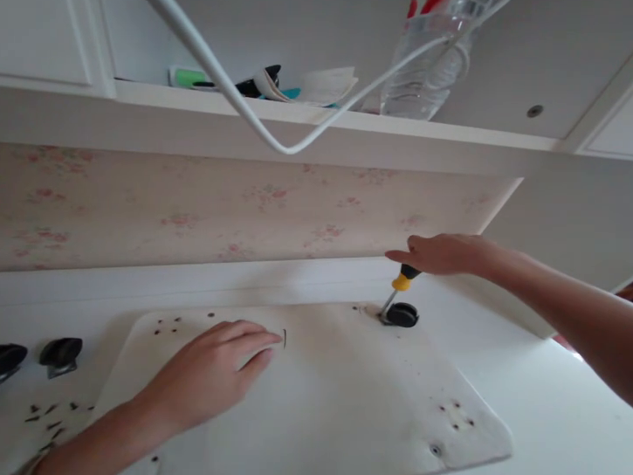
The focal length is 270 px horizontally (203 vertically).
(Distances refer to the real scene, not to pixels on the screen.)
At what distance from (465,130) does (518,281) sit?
7.13 inches

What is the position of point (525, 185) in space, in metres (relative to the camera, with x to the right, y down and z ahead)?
(0.531, -0.175, 0.715)

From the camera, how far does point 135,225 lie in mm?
521

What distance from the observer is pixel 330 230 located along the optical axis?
66.4 cm

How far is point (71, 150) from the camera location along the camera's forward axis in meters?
0.394

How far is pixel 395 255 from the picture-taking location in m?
0.400

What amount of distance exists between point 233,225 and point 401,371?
453 mm

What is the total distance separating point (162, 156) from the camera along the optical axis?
44.1 cm

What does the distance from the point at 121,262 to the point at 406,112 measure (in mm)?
657

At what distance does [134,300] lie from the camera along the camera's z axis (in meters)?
0.503

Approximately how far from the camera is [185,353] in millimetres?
266

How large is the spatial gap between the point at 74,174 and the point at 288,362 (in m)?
0.525

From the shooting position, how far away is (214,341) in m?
0.267

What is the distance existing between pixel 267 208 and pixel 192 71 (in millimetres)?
326

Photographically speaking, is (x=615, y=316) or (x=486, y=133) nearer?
(x=615, y=316)

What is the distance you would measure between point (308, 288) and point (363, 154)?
1.350 ft

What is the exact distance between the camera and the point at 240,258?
64.7cm

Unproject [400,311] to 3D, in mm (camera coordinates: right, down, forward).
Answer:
(142, 167, 478)

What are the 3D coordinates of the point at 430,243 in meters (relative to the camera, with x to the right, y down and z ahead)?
(0.149, 0.009, 0.367)
